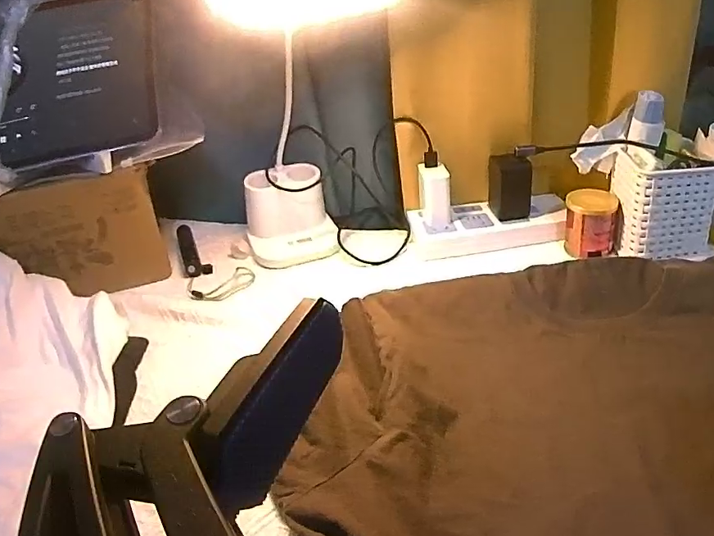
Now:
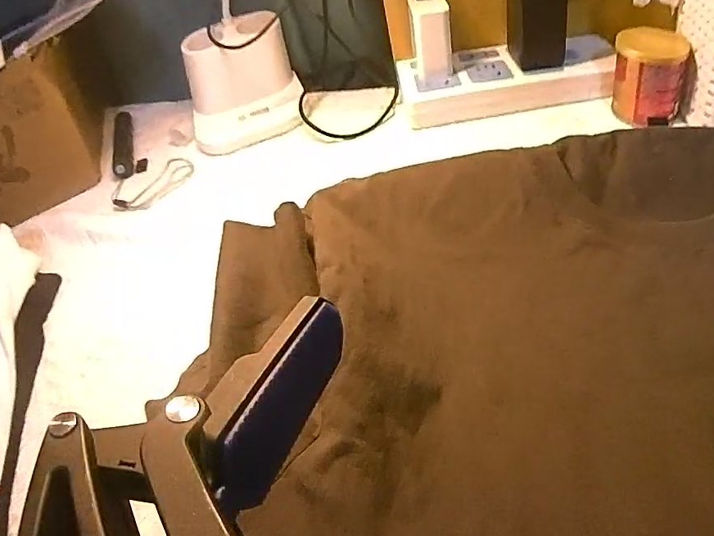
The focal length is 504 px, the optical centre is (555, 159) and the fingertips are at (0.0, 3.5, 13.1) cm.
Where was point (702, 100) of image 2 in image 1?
[628, 239]
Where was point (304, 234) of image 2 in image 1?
[365, 320]
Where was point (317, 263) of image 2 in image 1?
[376, 335]
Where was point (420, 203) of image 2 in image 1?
[437, 305]
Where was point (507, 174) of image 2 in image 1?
[494, 289]
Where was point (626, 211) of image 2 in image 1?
[574, 313]
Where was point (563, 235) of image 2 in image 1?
[533, 328]
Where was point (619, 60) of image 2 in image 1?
[568, 213]
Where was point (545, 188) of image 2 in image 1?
[519, 299]
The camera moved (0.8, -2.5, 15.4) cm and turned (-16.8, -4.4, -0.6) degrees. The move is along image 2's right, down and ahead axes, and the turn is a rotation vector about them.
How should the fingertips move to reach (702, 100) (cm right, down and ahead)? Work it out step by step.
In image 1: (628, 239)
Lens distortion: too large to triangulate
Estimated depth: about 35.5 cm
Right of the camera: about 10.8 cm
Down from the camera: about -4.3 cm
Offset = (right, down, depth) - fingertips = (10.8, -4.3, 35.5) - (0.0, 3.5, 13.1) = (10.8, -7.8, 22.4) cm
If I closed now, would that point be between the fingertips? no
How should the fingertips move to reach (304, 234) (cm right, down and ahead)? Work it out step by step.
In image 1: (365, 320)
Lens distortion: large, but it has little effect on this depth
With the camera's turn undone = (365, 320) rotated by (16.8, 4.4, 0.6) degrees = (415, 163)
Shift in x = 415 - 304 = 111 px
Pixels from centre = 415 - 555 = -140 px
Depth = (focal length * move right - pixels from centre * move ahead) / shift = (504 * 0.8 - (-140) * 15.4) / 111 = (403.2 - (-2156)) / 111 = 2559.2 / 111 = 23.1 cm
Right of the camera: about -12.8 cm
Down from the camera: about 3.8 cm
Offset = (right, down, depth) - fingertips = (-12.8, 3.8, 23.1) - (0.0, 3.5, 13.1) = (-12.8, 0.3, 10.0) cm
If I closed now, would that point be between the fingertips? no
